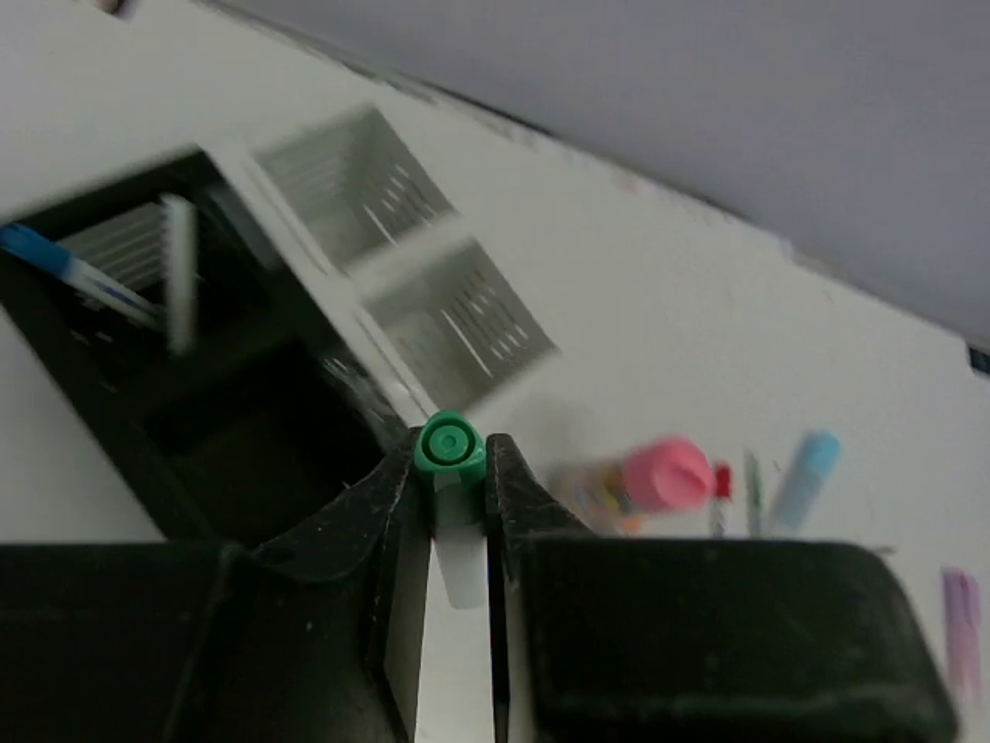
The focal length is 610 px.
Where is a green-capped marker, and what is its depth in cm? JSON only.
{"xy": [449, 460], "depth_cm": 11.9}
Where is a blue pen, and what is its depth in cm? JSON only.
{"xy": [143, 310], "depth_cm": 32.9}
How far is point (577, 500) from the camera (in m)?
0.40
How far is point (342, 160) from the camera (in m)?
0.36
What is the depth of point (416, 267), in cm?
30.9
